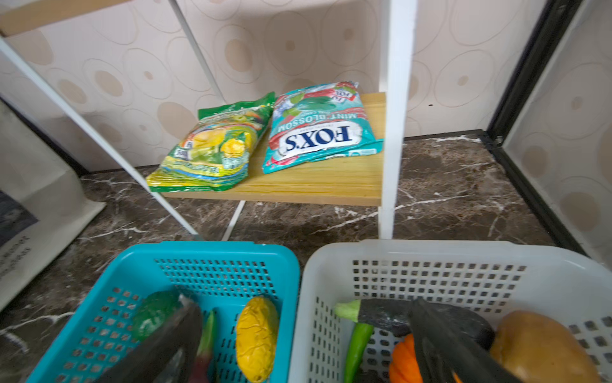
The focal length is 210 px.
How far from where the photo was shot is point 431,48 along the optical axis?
0.40 meters

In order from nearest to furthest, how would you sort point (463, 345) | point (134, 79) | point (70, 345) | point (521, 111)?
point (463, 345) < point (70, 345) < point (521, 111) < point (134, 79)

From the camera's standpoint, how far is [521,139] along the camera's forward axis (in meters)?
0.43

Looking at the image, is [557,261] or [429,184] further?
[429,184]

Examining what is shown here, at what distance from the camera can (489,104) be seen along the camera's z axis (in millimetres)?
454

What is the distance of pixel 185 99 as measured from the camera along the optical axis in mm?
521

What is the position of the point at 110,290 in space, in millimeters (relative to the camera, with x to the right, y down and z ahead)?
(-250, 120, 273)

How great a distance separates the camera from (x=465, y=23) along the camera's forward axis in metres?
0.37

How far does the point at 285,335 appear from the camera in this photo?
0.19 m

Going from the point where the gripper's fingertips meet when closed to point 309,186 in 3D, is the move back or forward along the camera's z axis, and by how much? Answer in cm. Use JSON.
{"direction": "forward", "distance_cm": 12.7}

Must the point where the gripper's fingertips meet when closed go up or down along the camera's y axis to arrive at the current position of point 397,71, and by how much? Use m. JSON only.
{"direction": "up", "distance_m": 0.110}

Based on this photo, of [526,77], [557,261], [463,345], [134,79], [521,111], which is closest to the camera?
[463,345]

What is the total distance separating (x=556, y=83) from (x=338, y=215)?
42.1cm

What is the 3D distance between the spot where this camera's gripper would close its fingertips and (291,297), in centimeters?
12.9

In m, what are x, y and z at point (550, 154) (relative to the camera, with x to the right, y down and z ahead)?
(0.432, -0.057, 0.376)

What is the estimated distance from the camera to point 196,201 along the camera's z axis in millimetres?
494

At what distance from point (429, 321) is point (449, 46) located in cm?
48.5

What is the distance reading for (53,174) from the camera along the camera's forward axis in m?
0.46

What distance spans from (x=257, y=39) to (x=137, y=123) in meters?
0.41

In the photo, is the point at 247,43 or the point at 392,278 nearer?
the point at 392,278

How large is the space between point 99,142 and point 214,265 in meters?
0.18

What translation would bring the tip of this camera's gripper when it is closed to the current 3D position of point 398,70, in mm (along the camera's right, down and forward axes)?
(51, -111, 21)

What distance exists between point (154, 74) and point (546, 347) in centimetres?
72.5

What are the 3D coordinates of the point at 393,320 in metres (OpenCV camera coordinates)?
(0.097, 0.136, 0.236)

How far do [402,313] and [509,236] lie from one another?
0.21m

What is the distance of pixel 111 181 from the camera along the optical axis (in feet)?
2.06

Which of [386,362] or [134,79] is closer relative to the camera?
[386,362]
